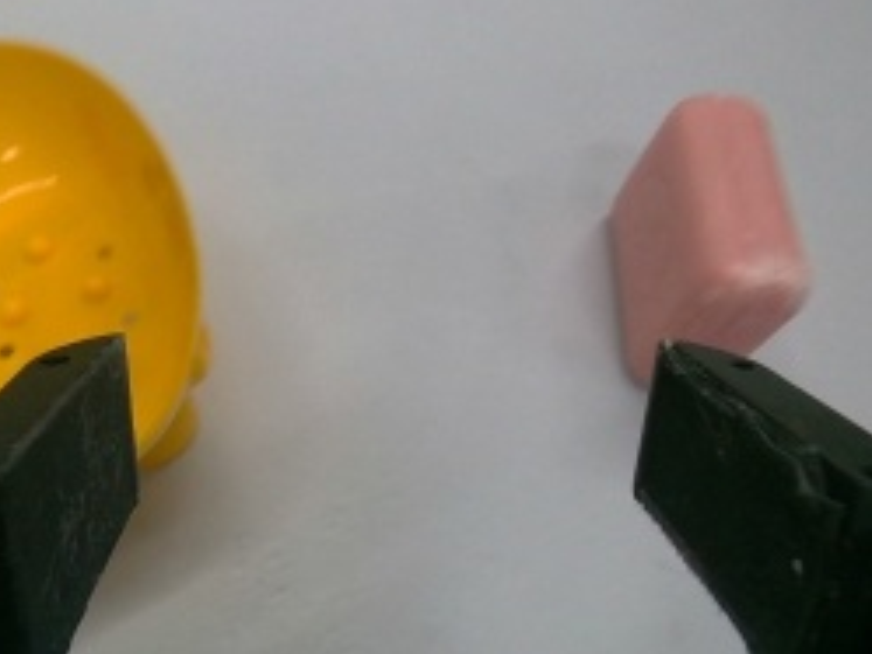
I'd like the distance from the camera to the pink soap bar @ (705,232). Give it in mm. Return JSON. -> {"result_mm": 202}
